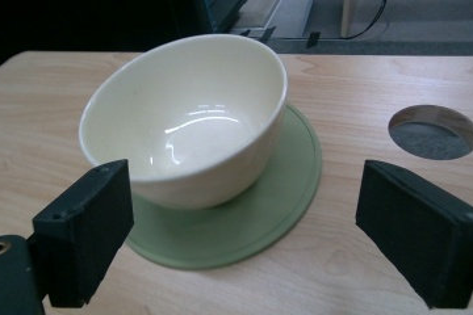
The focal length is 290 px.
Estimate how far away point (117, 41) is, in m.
1.316
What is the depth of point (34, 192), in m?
0.240
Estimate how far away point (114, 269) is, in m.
0.179
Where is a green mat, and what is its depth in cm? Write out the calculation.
Position in the image: (252, 217)
Edge pixels: (139, 255), (321, 152)
Size in the image = sqrt((321 - 139)**2 + (255 - 152)**2) = 209 px
True size ~ 13.5 cm
Depth = focal length * true size / size in the image = 290 * 13.5 / 209 = 18.7 cm
